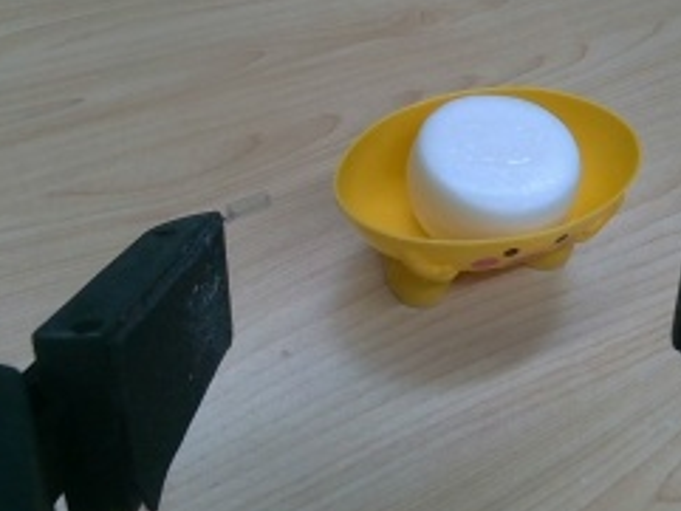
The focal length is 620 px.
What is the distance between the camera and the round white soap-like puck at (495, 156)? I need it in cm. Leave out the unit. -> 22.8
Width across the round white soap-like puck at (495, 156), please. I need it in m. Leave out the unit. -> 0.063
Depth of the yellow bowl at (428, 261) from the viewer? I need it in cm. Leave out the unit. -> 22.2
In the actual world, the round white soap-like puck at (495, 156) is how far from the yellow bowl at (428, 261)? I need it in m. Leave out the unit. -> 0.047
